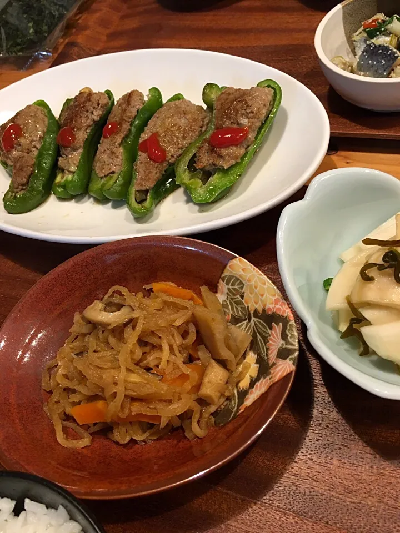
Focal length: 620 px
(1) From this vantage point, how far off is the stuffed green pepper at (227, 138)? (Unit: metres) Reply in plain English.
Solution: The z-distance from the camera to the stuffed green pepper at (227, 138) is 0.353 m.
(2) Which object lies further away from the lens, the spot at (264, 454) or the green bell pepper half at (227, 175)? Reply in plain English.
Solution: For the spot at (264, 454) versus the green bell pepper half at (227, 175), the deeper object is the green bell pepper half at (227, 175).
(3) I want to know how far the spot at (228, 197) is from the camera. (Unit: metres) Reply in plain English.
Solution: Looking through the camera, the spot at (228, 197) is about 0.361 m away.
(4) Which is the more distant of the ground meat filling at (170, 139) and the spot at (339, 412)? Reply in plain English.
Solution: Of the ground meat filling at (170, 139) and the spot at (339, 412), the one sitting further away is the ground meat filling at (170, 139).
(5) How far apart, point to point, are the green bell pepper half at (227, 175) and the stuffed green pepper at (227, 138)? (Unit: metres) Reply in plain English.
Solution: Going straight from the green bell pepper half at (227, 175) to the stuffed green pepper at (227, 138) covers 0.021 m.
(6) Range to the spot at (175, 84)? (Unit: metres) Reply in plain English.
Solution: The camera sees the spot at (175, 84) at a depth of 0.429 m.
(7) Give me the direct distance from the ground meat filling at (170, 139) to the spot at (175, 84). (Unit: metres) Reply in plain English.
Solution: The actual distance between the ground meat filling at (170, 139) and the spot at (175, 84) is close to 0.079 m.
